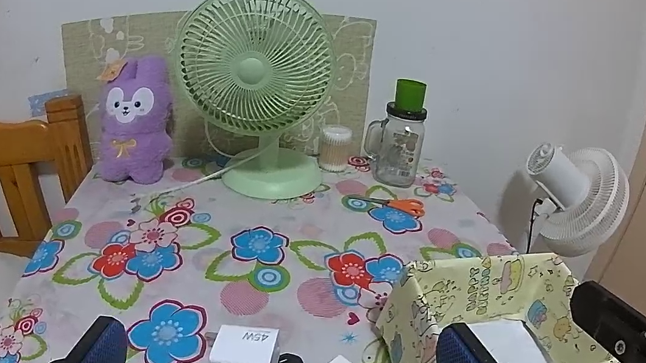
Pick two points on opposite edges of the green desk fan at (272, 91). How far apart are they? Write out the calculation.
Physical size ≈ 19.8 cm
Edges: (185, 91), (328, 91)
Apparent size = 328 − 185 = 143 px
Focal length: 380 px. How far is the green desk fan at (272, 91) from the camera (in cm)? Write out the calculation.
Depth = focal length × physical size ÷ apparent size = 380 × 19.8 ÷ 143 = 52.6 cm
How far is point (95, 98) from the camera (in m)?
0.633
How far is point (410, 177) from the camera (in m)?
0.630
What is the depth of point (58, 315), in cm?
35.5
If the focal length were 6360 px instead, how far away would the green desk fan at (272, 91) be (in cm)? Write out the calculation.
Depth = focal length × physical size ÷ apparent size = 6360 × 19.8 ÷ 143 = 880.6 cm
